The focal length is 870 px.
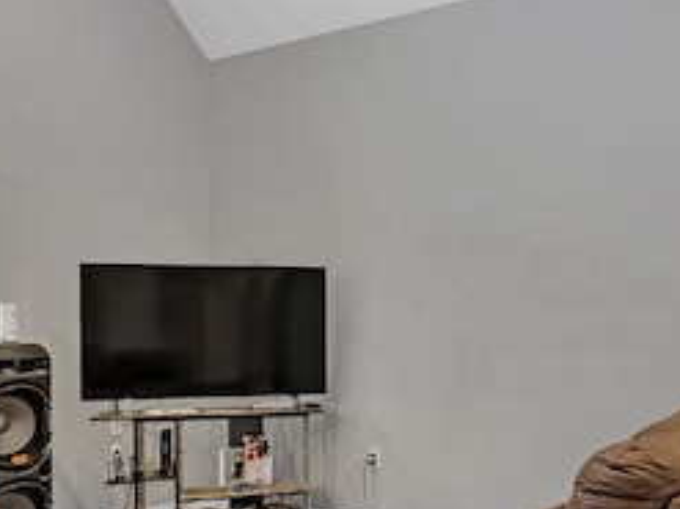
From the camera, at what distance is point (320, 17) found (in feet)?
18.0

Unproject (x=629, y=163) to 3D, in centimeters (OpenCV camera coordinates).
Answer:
(143, -46, 415)

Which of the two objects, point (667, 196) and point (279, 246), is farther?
point (279, 246)

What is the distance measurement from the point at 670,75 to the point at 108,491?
4043 mm

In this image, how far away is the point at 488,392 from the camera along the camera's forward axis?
461 cm

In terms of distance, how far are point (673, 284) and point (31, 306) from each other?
3504 mm

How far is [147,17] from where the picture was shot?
19.5 ft

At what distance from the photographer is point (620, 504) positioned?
191 cm

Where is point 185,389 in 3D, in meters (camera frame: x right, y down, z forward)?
(-0.81, 0.77, 5.10)

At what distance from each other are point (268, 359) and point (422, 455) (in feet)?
3.45

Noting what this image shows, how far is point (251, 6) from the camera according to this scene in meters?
5.73

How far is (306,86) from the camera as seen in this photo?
5635 mm

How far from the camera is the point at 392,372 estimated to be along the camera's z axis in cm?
507

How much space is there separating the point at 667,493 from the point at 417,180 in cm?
329

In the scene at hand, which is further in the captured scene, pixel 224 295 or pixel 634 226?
pixel 224 295

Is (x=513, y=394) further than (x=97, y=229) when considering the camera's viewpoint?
No

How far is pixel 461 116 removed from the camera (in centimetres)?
484

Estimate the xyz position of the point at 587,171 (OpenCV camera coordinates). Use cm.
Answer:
(126, -42, 429)

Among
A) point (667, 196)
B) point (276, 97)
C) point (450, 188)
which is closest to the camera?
point (667, 196)

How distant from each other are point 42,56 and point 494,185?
263 cm

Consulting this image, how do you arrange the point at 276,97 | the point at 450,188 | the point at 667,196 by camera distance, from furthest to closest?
the point at 276,97, the point at 450,188, the point at 667,196

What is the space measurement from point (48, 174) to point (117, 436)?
5.12 ft

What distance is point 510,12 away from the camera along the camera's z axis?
4.67 m
